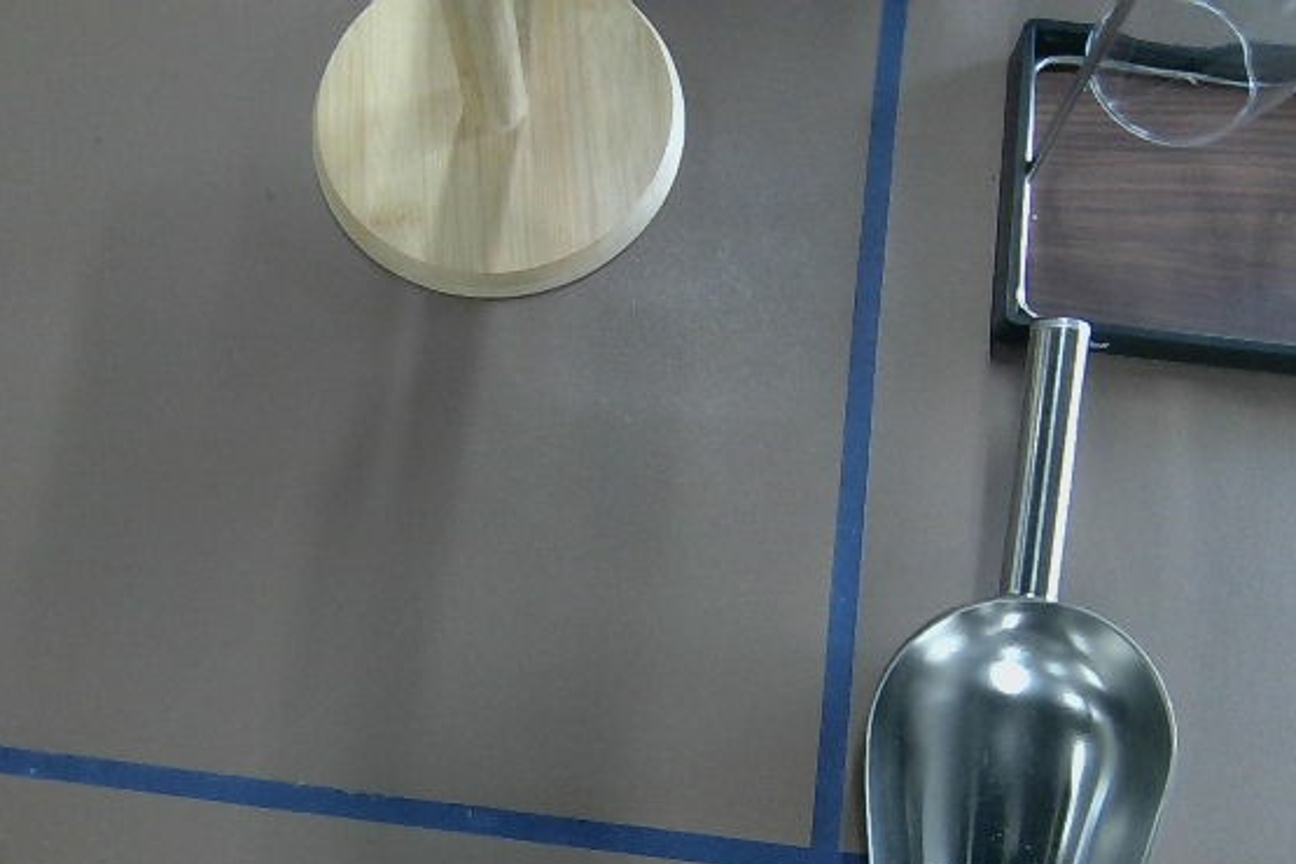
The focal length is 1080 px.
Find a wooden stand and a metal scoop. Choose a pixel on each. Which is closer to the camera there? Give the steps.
Wooden stand: at (500, 138), depth ~ 43.1 cm
Metal scoop: at (1019, 736), depth ~ 35.4 cm
Compare the depths: 35.4 < 43.1
Closer: metal scoop
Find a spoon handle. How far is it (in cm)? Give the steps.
Location: (1061, 339)
Edges: (1030, 597), (1062, 318)
Size in the image = sqrt((1062 - 1030)**2 + (597 - 318)**2) = 281 px
Actual size ~ 9.3 cm
Depth = focal length * actual size / size in the image = 1080 * 9.3 / 281 = 35.7 cm
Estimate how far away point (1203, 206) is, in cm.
42.2
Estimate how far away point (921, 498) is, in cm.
40.6
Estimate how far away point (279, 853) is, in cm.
38.7
